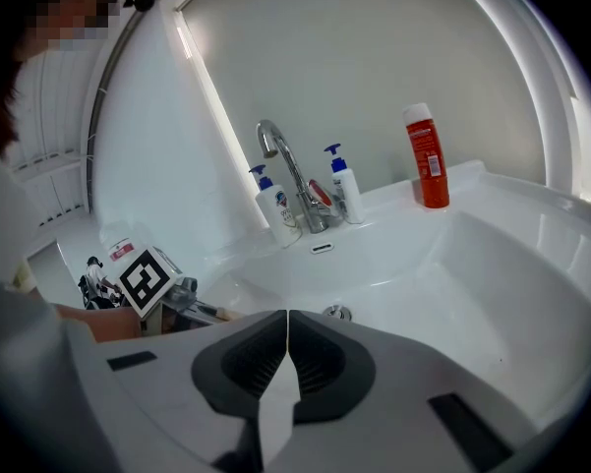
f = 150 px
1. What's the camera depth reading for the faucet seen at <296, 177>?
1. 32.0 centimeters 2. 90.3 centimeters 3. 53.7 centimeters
1. 32.0 centimeters
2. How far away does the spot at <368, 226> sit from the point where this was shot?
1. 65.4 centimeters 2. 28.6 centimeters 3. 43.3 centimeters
2. 28.6 centimeters
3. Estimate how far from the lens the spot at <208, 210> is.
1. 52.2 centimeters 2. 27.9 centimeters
1. 52.2 centimeters
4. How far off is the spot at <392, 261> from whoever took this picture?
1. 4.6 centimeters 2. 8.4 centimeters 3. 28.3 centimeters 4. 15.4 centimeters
3. 28.3 centimeters
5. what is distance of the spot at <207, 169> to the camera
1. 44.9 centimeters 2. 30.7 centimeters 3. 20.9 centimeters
1. 44.9 centimeters
